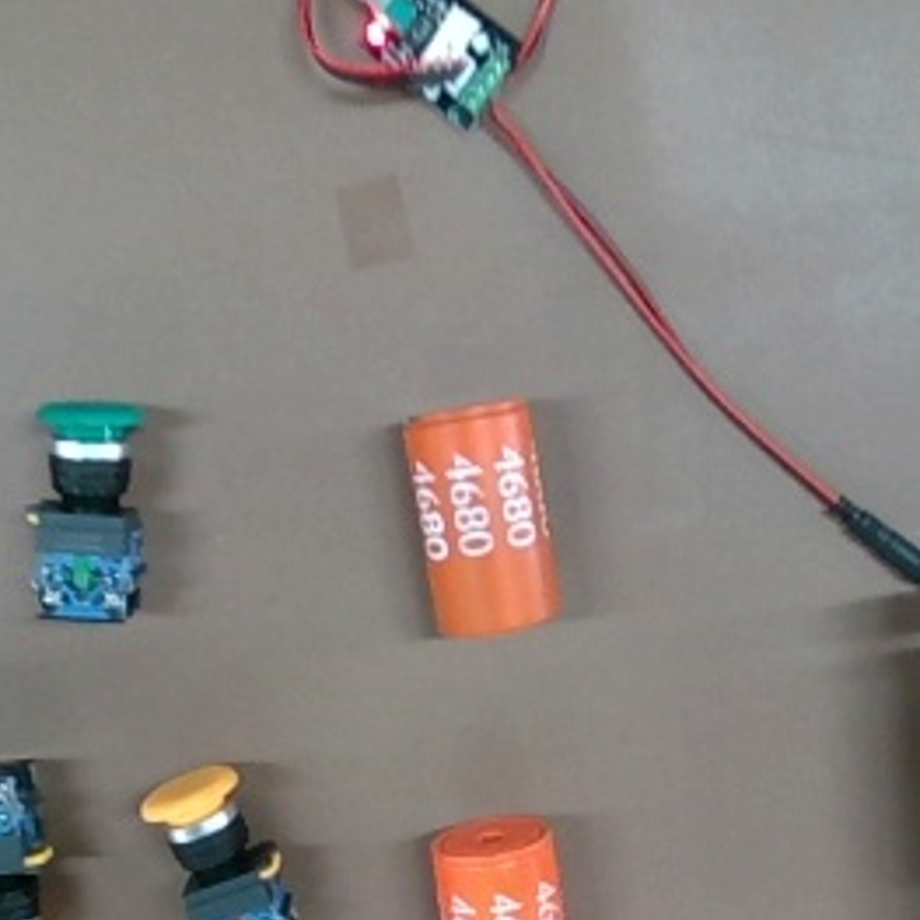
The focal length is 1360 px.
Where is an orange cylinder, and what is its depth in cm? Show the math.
Pixel: (473, 456)
Edges: (463, 407), (502, 631)
Apparent span = √((502 - 463)² + (631 - 407)²) = 227 px
Real span ≈ 7.9 cm
Depth = focal length × real span / apparent span = 1360 × 7.9 / 227 = 47.3 cm
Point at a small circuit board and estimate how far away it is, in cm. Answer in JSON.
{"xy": [425, 33], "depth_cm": 46.9}
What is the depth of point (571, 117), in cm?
48.1
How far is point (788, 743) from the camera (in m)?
0.52
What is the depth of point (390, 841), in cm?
53.7
